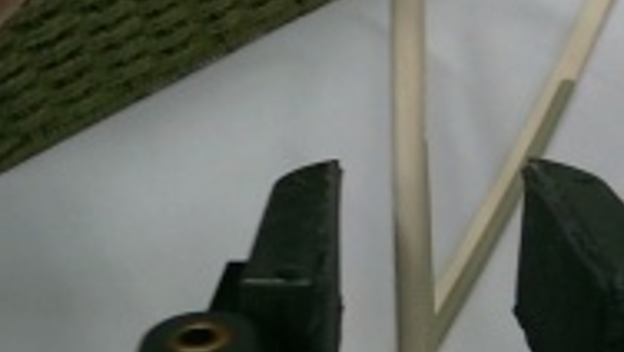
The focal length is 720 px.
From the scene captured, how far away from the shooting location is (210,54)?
39.0 centimetres

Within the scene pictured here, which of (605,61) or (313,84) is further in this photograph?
(313,84)

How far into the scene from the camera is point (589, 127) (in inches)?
11.85

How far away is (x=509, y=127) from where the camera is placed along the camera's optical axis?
0.312 meters

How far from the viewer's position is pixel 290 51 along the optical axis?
38.8 cm

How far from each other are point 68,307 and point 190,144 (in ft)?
0.316

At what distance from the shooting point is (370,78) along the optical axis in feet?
1.175

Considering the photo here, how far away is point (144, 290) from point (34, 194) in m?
0.093

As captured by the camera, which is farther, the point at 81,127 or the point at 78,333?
the point at 81,127

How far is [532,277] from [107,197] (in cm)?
27.1

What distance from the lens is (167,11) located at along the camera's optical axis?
1.199 ft

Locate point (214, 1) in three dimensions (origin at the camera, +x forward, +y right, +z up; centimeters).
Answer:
(37.6, -5.0, 9.0)

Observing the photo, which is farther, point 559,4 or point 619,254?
point 559,4

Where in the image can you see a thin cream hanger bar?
(409, 111)

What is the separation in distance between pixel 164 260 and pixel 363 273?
8.4cm

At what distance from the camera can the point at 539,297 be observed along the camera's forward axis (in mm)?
91

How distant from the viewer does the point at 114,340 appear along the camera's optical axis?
277mm

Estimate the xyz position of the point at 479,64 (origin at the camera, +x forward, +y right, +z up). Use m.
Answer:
(0.347, 0.082, 0.054)
